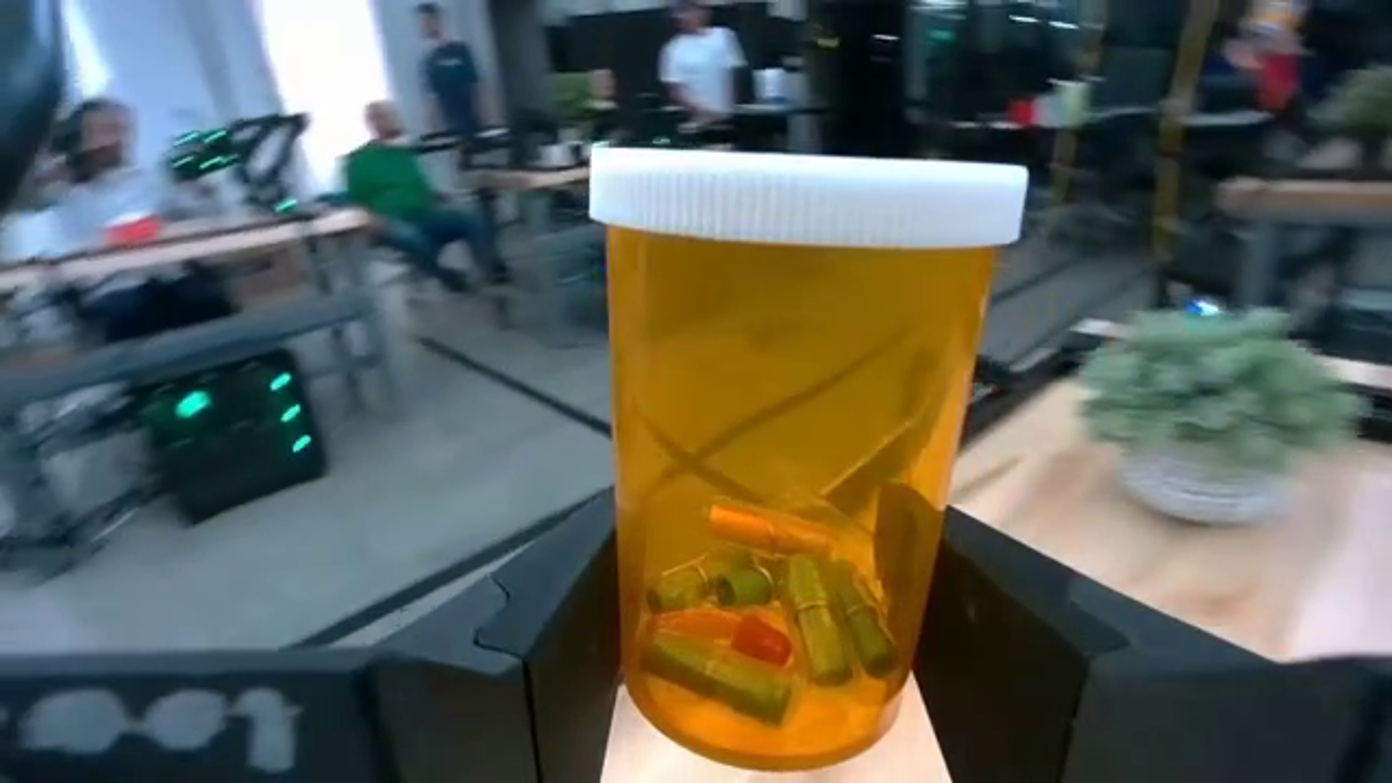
The white cap @ [731, 196] lies at roughly 69 mm from the camera.
The longest measurement of the basket @ [1190, 490] is around 115 mm.
The camera sees the pill bottle @ [799, 262] at a depth of 70 mm.
Judging from the image, the white cap @ [731, 196] is about 46 mm long.
